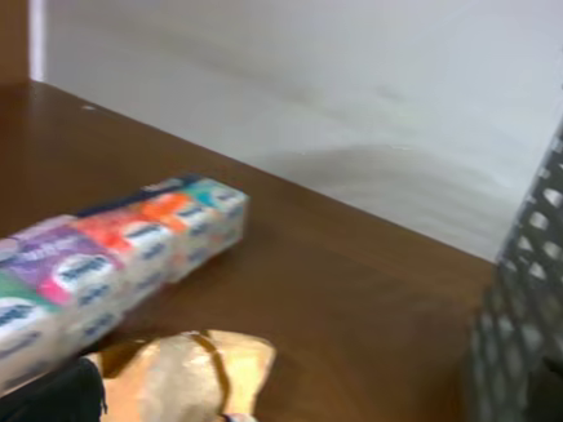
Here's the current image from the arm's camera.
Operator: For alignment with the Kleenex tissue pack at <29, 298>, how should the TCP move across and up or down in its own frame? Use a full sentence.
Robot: The alignment correction needed for the Kleenex tissue pack at <29, 298> in the gripper's frame is 16.3 cm to the left and 6.1 cm down.
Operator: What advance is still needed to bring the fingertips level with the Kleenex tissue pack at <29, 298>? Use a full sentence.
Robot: Measured along the approach axis, the fingertips are short of the Kleenex tissue pack at <29, 298> by 11.8 cm.
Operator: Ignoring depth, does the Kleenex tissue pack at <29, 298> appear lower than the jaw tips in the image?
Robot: No.
